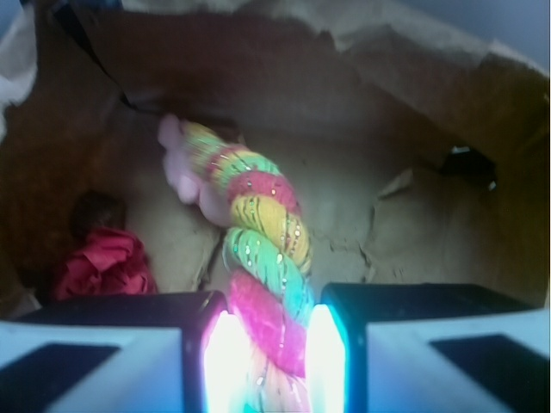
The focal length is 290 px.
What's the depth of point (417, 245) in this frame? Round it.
8 inches
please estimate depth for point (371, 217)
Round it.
9 inches
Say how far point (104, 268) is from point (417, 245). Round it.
9 inches
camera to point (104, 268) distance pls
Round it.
6 inches
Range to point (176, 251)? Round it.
8 inches
